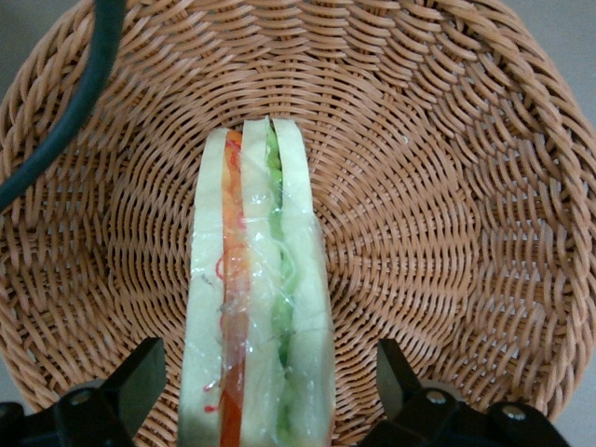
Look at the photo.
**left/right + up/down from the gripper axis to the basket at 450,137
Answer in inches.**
right 3.6 inches / up 3.7 inches

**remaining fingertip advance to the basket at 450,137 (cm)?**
4.3 centimetres

